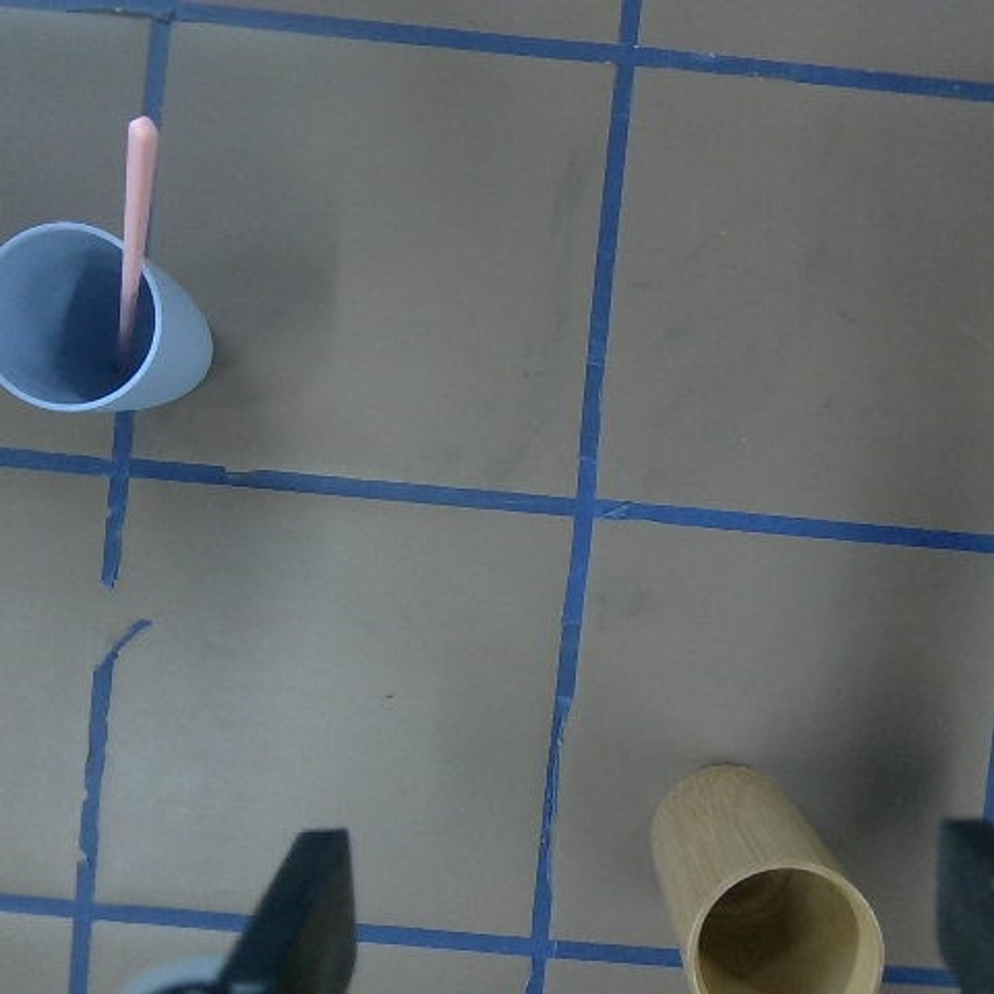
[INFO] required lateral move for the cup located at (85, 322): left
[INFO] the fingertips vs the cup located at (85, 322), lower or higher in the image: lower
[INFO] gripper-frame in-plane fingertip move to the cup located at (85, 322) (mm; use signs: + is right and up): -255, 116
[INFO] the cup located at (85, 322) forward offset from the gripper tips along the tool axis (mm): 333
